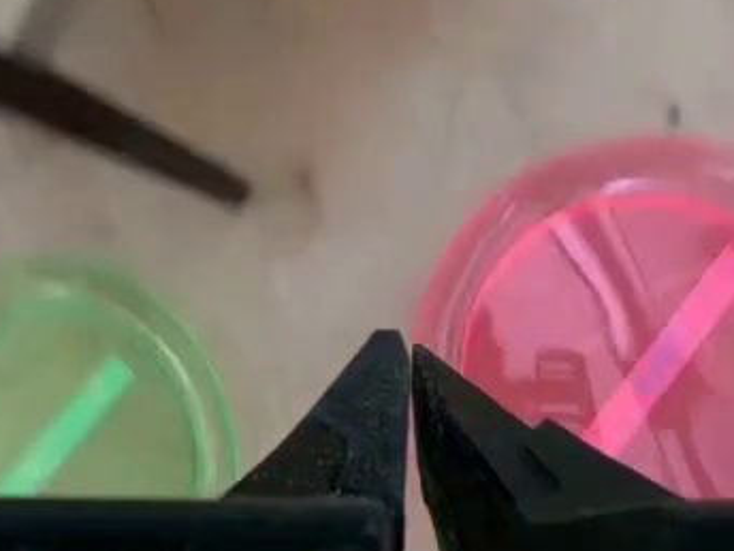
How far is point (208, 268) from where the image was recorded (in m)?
0.249

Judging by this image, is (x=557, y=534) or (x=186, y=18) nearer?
(x=557, y=534)

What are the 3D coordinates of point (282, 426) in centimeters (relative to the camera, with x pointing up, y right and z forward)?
(-5.2, -2.9, 24.2)

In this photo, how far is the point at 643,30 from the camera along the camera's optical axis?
24.0 cm

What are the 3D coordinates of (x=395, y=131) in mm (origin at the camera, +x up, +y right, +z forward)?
(52, 10, 246)

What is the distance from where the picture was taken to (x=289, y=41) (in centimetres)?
25.3

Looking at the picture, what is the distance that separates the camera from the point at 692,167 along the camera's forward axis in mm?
234

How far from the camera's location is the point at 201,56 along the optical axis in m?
0.256

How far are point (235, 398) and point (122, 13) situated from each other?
154 millimetres

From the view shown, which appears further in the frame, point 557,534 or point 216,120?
point 216,120

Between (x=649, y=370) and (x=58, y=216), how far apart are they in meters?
0.216

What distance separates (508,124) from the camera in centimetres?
24.3

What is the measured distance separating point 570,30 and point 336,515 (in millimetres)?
240

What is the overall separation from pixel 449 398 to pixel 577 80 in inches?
7.45

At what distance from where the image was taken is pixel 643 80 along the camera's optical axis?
23.9 centimetres

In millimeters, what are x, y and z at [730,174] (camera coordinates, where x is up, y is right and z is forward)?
(34, 120, 233)

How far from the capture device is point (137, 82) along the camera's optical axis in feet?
0.845

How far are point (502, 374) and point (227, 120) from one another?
0.437 feet

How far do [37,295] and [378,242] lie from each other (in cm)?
13.0

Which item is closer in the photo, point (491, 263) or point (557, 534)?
point (557, 534)

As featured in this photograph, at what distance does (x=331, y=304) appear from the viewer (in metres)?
0.243
